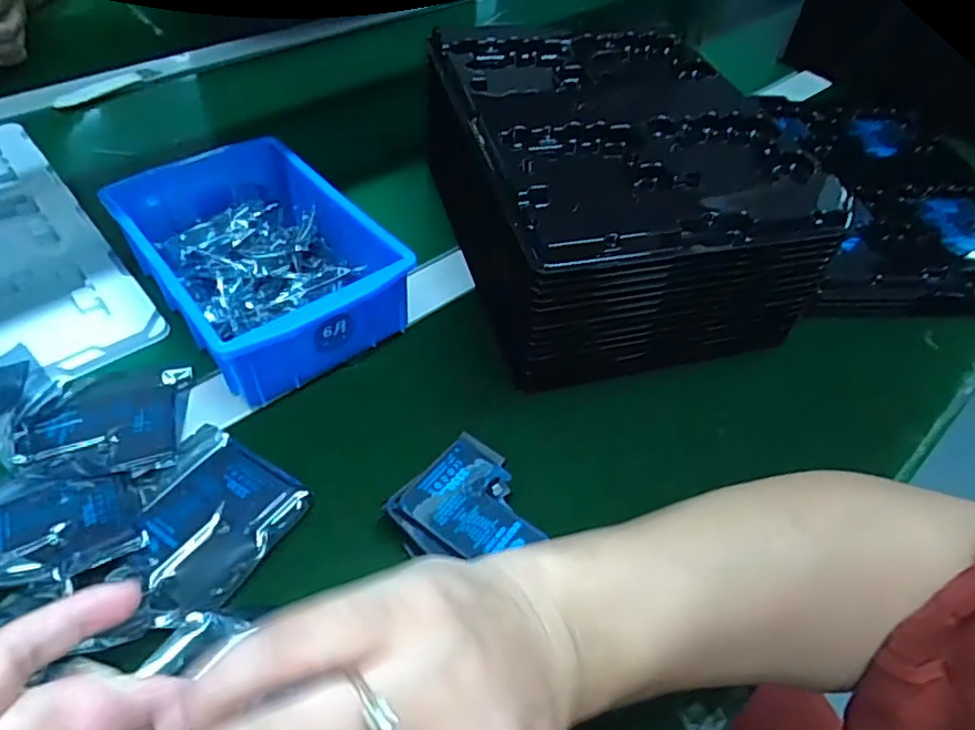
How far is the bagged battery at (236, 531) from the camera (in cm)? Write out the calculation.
Endpoints: (283, 470), (153, 617)
Real span ≈ 10.4 cm
Span in the image = √((283 - 153)² + (617 - 470)²) = 196 px
Focal length ≈ 620 px
Depth = focal length · real span / span in the image = 620 · 10.4 / 196 = 32.9 cm
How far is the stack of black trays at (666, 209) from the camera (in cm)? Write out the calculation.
Endpoints: (443, 204), (852, 204)
Real span ≈ 30.6 cm
Span in the image = 852 - 443 = 409 px
Depth = focal length · real span / span in the image = 620 · 30.6 / 409 = 46.4 cm
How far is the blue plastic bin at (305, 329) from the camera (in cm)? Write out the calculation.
Endpoints: (198, 154), (350, 359)
Real span ≈ 17.6 cm
Span in the image = √((350 - 198)² + (359 - 154)²) = 255 px
Depth = focal length · real span / span in the image = 620 · 17.6 / 255 = 42.8 cm
